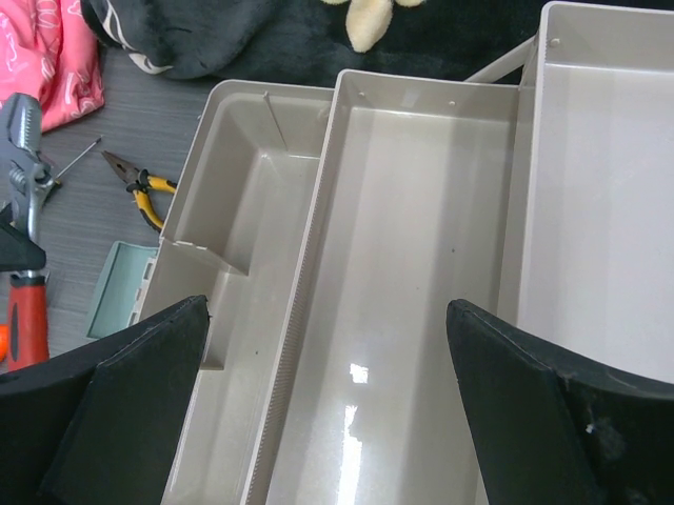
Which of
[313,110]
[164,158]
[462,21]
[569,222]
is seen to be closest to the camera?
[569,222]

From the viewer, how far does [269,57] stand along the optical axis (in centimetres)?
40.1

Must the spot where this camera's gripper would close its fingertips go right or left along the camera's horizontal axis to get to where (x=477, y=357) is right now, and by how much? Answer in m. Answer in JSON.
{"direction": "right", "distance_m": 0.044}

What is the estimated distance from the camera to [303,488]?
0.268m

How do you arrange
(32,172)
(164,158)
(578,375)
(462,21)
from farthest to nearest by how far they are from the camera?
(164,158)
(462,21)
(32,172)
(578,375)

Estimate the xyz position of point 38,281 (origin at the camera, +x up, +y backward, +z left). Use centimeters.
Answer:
(-1.6, -27.5, 19.7)

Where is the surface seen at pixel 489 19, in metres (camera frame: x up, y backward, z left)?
(0.178, -0.306, -0.118)

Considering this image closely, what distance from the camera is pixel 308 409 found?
28.0 centimetres

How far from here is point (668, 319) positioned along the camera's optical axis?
0.205 meters

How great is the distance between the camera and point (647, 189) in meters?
0.224

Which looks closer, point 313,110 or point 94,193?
point 313,110

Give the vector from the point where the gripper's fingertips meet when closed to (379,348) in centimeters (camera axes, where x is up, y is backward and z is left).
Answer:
(-4.5, -13.5, -3.5)

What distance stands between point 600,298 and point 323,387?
17.5cm

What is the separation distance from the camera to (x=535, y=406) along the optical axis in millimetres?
85

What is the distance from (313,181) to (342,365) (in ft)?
0.789

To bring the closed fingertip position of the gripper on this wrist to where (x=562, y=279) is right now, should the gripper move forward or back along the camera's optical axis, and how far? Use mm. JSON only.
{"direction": "forward", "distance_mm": 68}

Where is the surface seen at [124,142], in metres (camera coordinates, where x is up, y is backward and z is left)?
(0.145, -0.518, 0.260)

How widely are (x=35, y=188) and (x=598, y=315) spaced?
34.6 cm

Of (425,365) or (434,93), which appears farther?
(434,93)

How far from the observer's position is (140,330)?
0.108m

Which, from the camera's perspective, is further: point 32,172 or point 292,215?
point 292,215

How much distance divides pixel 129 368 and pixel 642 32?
0.285 meters

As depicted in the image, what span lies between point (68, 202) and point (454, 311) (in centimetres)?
52.2

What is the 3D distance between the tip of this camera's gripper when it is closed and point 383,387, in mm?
150

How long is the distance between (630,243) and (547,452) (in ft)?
0.609

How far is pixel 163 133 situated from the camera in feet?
1.685

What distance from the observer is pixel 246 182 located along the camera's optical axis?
0.465 meters
